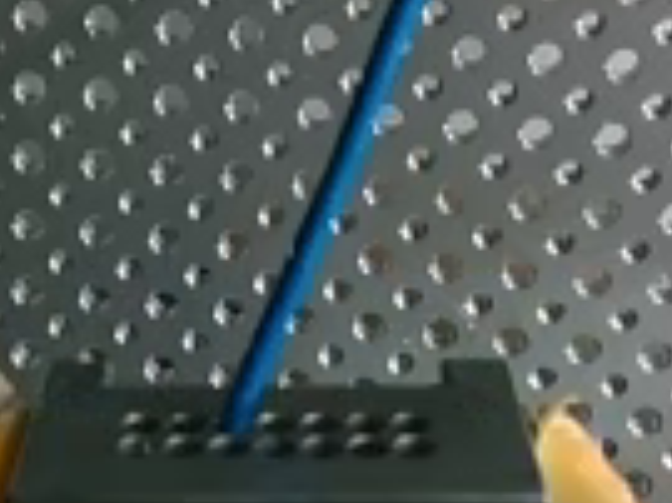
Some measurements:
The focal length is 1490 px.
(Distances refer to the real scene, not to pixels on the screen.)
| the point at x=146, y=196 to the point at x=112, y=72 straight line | 0.036 m. |
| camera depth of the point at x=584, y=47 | 0.398 m. |
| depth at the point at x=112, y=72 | 0.409 m. |
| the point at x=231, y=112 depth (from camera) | 0.412 m. |
